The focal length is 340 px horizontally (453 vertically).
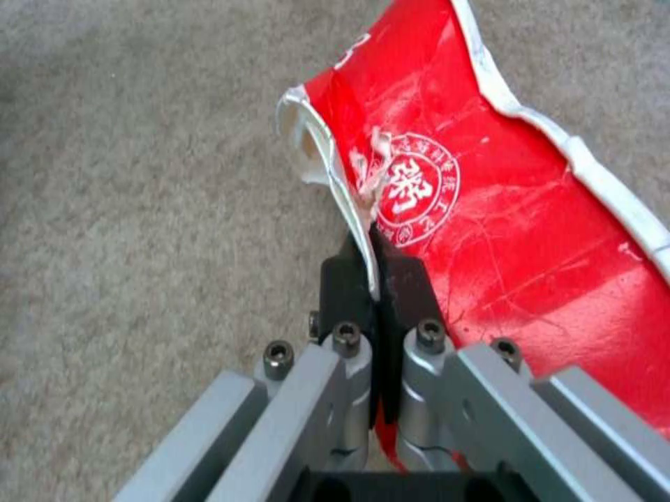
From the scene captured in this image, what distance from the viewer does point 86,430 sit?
14.4 centimetres

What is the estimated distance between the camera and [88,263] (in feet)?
0.58

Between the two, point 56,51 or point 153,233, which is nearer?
point 153,233

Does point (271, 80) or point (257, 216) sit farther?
point (271, 80)

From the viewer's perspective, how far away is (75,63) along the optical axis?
25.3 centimetres

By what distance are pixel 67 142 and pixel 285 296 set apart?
0.18 metres

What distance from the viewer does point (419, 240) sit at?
132mm

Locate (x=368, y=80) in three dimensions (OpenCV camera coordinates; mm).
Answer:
(15, -59, 156)

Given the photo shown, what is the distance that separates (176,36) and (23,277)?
15.4 centimetres

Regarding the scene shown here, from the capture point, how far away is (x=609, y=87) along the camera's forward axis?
0.17 metres

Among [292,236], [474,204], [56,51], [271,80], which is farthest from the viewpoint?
[56,51]

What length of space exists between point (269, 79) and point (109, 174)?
105mm

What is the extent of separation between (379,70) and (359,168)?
4.0 cm

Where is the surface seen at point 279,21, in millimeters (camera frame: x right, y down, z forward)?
(-39, -120, 236)

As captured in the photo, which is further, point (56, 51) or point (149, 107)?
point (56, 51)

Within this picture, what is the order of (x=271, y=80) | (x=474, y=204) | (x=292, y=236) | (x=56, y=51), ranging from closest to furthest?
(x=474, y=204), (x=292, y=236), (x=271, y=80), (x=56, y=51)

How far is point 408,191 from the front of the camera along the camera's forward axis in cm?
13.9

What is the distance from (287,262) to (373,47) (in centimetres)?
8.5

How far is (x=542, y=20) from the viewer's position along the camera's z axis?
0.20 m

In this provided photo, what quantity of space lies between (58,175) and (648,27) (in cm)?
34.2

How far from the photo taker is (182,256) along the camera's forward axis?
0.561 ft

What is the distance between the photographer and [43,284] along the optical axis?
17.7cm

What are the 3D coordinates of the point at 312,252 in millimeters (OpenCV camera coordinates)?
(-11, 0, 160)
